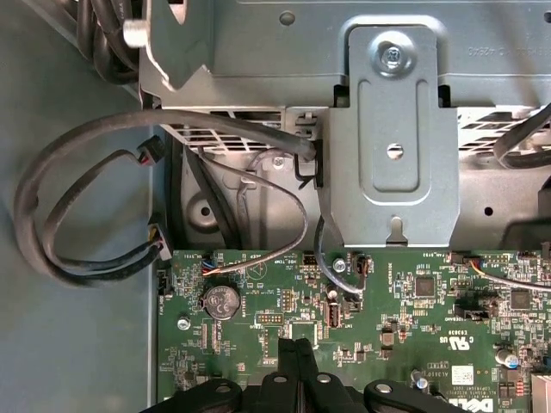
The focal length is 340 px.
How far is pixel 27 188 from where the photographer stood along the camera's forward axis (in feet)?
0.31

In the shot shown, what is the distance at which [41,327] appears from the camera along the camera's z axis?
11.0 centimetres

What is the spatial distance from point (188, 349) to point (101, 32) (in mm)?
172

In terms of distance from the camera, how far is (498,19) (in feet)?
0.42

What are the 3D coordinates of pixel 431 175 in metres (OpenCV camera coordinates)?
(0.058, -0.013, 0.126)

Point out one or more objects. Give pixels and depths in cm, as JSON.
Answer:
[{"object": "metal drive bracket", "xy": [392, 146], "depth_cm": 12.7}, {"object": "coin battery", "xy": [221, 301], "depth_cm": 20.1}]

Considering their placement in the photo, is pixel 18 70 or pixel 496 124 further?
pixel 496 124

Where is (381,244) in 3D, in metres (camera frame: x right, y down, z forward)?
(0.039, 0.013, 0.126)

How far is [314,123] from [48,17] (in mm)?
102

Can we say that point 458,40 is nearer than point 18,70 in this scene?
No

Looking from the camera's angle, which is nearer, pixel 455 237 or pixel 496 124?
pixel 496 124

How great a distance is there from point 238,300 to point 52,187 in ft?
0.40

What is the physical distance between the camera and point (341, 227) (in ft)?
0.41

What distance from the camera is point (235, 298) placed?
0.20 meters

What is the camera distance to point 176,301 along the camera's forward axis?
208 mm

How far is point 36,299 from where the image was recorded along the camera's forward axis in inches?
4.26

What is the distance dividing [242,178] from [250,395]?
0.460ft

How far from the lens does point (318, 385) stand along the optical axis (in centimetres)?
10.4
